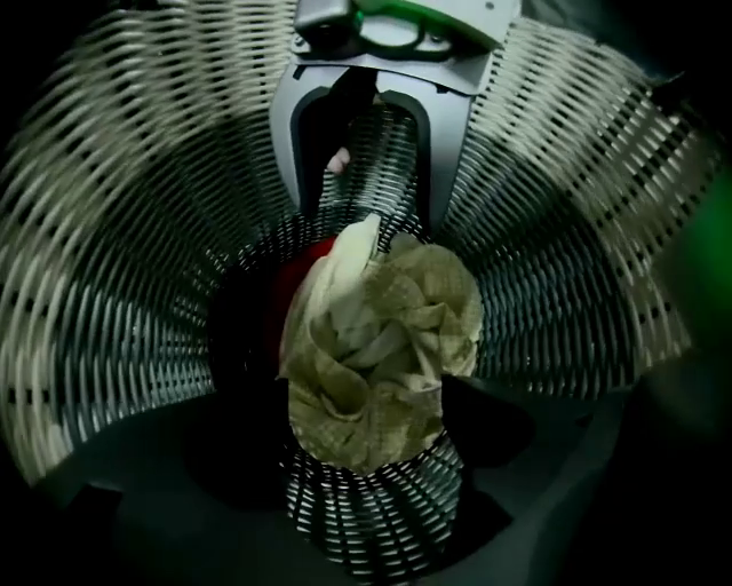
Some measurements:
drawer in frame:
No
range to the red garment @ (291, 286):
9.6 inches
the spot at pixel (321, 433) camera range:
5.1 inches
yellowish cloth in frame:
Yes
